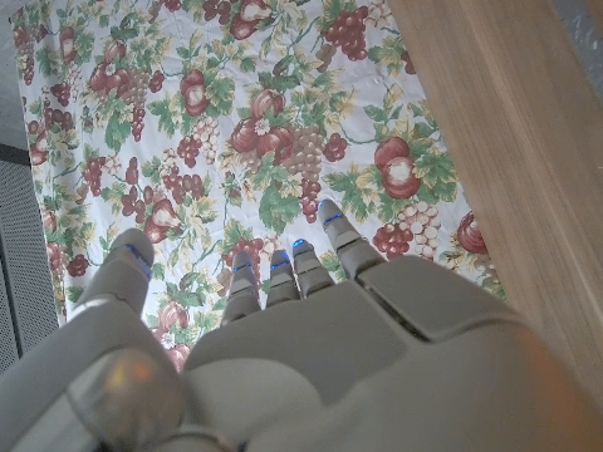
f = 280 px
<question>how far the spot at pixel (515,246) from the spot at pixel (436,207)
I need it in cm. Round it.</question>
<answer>12 centimetres</answer>
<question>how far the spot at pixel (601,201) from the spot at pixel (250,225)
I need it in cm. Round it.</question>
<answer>42 centimetres</answer>
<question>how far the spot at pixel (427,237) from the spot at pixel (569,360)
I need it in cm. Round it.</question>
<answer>20 centimetres</answer>
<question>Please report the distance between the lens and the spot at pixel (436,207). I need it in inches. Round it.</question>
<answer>Its depth is about 19 inches.</answer>
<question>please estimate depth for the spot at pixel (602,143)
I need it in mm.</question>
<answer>Depth: 230 millimetres.</answer>
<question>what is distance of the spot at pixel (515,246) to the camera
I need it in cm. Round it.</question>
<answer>I'd say 38 centimetres.</answer>
